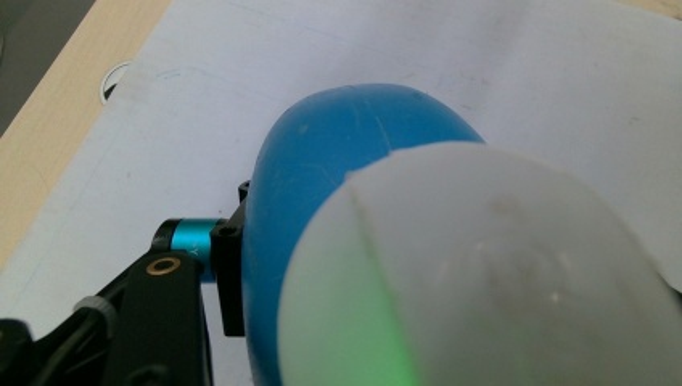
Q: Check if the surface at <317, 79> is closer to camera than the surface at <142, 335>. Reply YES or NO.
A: NO
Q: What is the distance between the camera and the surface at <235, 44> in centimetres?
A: 30.1
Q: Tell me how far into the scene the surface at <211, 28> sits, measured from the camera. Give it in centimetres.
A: 30.6
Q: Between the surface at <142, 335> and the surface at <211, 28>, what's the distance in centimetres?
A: 31.1
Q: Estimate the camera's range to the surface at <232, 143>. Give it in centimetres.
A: 28.0
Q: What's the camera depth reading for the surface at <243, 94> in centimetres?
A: 29.0
